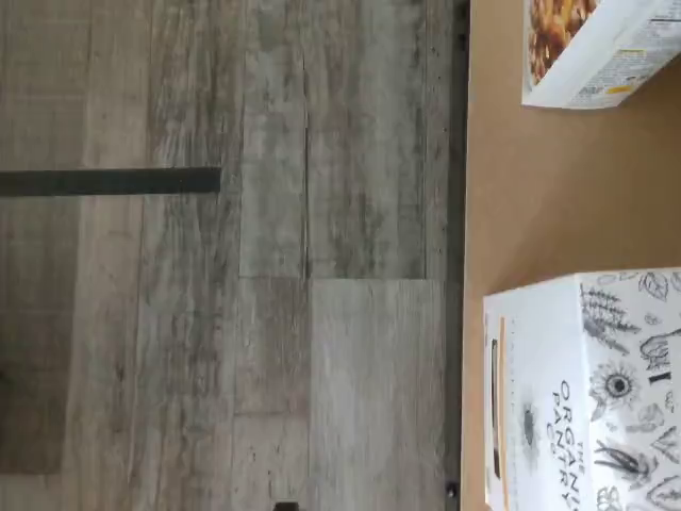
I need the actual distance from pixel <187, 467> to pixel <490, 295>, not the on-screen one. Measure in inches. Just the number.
9.5

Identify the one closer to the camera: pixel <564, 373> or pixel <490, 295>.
pixel <564, 373>

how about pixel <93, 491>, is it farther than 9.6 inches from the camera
yes

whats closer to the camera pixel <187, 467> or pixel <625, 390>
pixel <625, 390>

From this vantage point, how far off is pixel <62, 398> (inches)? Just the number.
18.1

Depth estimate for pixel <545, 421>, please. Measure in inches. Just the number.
9.6

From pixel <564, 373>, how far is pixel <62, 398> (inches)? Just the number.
14.6

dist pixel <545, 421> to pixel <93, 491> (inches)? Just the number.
13.5

